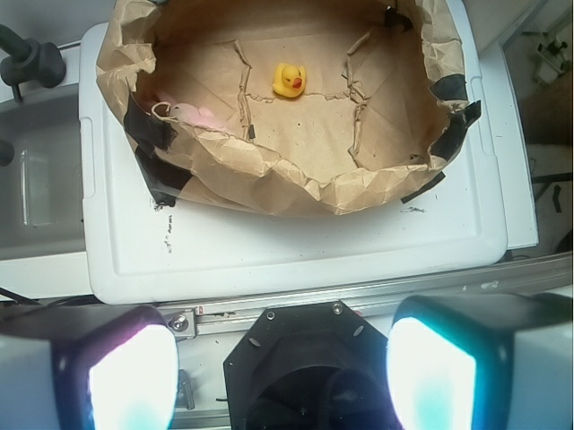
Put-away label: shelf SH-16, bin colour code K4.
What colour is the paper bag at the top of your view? The paper bag is brown.
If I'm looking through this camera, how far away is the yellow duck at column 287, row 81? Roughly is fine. 29 cm
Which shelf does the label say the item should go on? The label says it should go on shelf SH-16.
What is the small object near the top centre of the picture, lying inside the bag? A rubber duck.
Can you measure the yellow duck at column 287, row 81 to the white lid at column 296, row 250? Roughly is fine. 17 cm
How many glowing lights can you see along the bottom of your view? There are two glowing lights.
